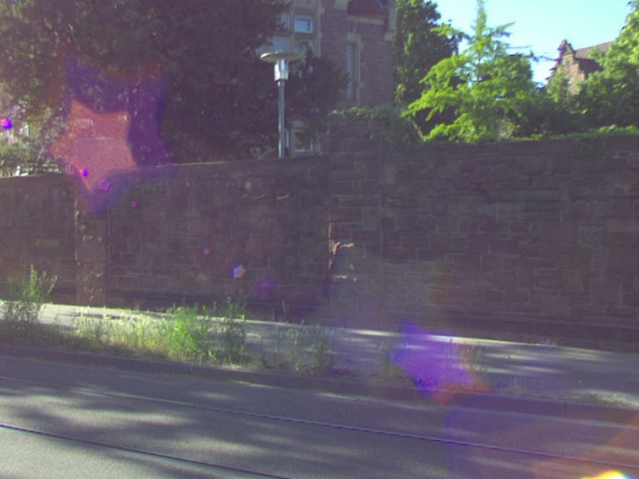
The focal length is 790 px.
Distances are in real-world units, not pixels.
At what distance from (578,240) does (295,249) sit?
140 inches

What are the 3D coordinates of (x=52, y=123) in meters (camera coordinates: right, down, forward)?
(-8.34, -3.53, 23.76)

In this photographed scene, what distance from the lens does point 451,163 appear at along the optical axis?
33.6 ft

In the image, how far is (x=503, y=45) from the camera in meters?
48.3

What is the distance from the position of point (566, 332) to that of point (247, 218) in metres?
4.41

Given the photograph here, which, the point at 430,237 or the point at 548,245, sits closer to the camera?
the point at 548,245

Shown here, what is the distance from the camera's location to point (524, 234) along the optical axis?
9.88m

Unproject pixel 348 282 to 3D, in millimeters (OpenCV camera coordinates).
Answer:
(336, 540, 10721)

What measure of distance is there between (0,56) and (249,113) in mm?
6168

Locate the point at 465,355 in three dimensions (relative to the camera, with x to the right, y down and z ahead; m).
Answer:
(1.49, 1.19, 8.97)

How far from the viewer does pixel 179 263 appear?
1214cm

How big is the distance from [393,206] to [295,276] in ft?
5.55

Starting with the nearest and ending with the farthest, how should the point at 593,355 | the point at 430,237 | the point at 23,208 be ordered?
the point at 593,355 < the point at 430,237 < the point at 23,208

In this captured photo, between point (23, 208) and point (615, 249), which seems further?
point (23, 208)

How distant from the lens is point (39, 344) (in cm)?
911

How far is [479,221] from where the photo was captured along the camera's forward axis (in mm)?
10148

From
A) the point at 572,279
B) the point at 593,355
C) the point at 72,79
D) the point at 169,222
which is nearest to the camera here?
the point at 593,355

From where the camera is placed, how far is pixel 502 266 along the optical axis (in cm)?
999

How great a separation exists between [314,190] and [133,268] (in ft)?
11.4

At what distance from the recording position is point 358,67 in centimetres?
3835

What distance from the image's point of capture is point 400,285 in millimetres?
10585

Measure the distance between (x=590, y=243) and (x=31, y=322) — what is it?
6.58 m

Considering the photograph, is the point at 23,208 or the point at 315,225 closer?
the point at 315,225
